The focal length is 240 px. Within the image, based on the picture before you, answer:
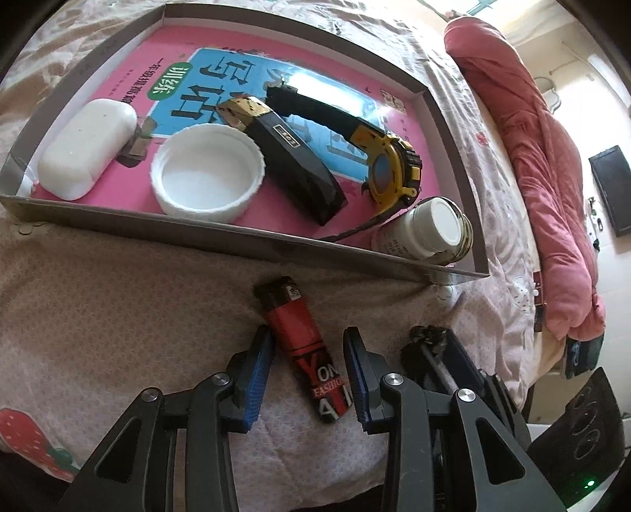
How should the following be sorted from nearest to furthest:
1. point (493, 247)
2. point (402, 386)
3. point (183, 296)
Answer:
1. point (402, 386)
2. point (183, 296)
3. point (493, 247)

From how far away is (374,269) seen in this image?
122 millimetres

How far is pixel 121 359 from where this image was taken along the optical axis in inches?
3.04

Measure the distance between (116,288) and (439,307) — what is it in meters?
0.20

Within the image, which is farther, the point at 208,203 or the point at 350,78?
the point at 350,78

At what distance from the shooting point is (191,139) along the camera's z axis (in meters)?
0.09

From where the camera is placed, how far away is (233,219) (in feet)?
0.32

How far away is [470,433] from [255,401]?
72 mm

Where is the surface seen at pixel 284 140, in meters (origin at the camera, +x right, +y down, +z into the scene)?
(-0.012, -0.061, 0.102)

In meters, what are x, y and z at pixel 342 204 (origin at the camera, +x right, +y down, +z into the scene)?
(0.015, -0.033, 0.118)

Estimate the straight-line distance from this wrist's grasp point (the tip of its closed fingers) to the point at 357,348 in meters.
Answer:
0.04

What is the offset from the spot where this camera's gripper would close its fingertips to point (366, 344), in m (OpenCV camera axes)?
(0.031, 0.008, 0.001)

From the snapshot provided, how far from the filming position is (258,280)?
11.2cm

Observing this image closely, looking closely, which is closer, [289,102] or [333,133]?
[289,102]

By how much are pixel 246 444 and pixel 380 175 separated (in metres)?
0.16

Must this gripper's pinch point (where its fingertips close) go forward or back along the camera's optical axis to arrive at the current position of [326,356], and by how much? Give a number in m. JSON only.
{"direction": "back", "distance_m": 0.020}

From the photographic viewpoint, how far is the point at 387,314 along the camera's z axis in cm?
14.0

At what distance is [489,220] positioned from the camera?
24.4cm

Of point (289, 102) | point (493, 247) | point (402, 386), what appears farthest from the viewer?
point (493, 247)

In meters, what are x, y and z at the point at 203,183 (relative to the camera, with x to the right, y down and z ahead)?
(-0.045, -0.036, 0.090)

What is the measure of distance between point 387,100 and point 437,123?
0.06 m

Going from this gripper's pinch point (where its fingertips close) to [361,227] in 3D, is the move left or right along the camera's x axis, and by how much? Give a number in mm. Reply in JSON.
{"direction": "right", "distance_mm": 25}

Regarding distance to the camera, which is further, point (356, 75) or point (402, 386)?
point (356, 75)

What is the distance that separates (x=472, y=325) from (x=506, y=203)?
0.927ft

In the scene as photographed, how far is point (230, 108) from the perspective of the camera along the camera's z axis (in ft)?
0.32

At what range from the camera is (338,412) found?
0.11 metres

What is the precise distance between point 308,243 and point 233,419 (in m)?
0.06
